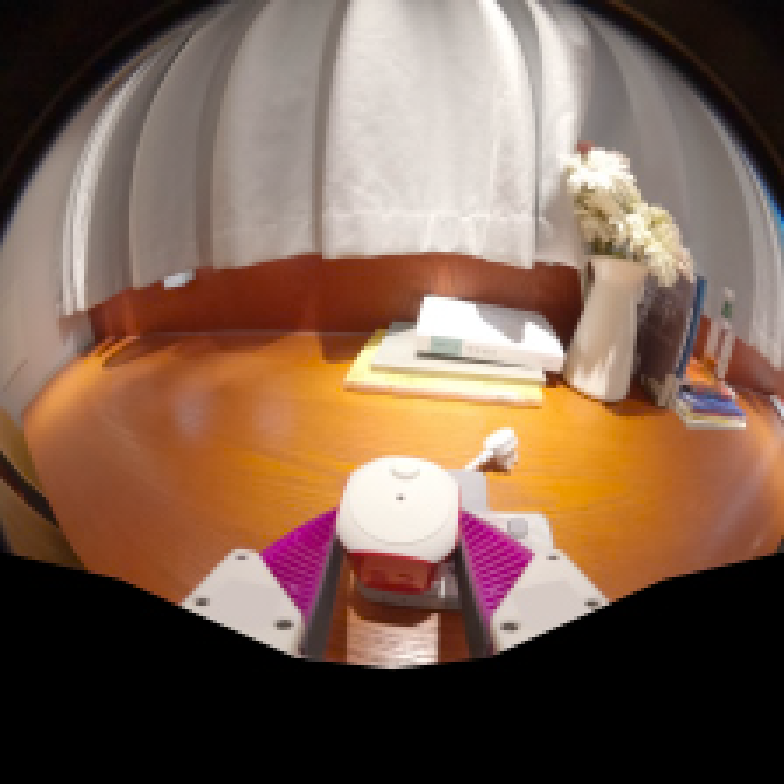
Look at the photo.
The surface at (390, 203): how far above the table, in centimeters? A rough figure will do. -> 25 centimeters
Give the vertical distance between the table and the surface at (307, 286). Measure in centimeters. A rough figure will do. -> 10 centimeters
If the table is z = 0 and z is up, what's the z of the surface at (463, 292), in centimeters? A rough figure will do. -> 10 centimeters
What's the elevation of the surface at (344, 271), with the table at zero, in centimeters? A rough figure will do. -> 13 centimeters
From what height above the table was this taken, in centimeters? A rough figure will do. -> 23 centimeters
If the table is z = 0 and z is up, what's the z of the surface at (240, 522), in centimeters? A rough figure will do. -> 0 centimeters
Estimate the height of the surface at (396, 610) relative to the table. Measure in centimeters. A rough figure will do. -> 0 centimeters
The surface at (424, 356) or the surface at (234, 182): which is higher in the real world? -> The surface at (234, 182)
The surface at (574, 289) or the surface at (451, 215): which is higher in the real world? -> The surface at (451, 215)
